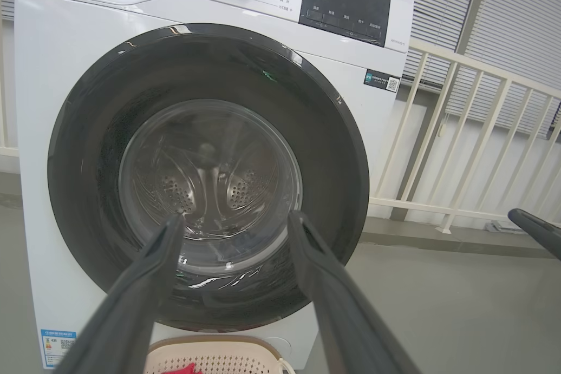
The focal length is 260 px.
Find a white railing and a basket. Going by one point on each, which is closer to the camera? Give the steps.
White railing: at (533, 201), depth ≈ 184.3 cm
Basket: at (220, 354), depth ≈ 58.0 cm
Comparison: 58.0 < 184.3
Answer: basket
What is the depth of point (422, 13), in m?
1.43
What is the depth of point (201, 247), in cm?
53.5
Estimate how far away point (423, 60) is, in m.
1.39
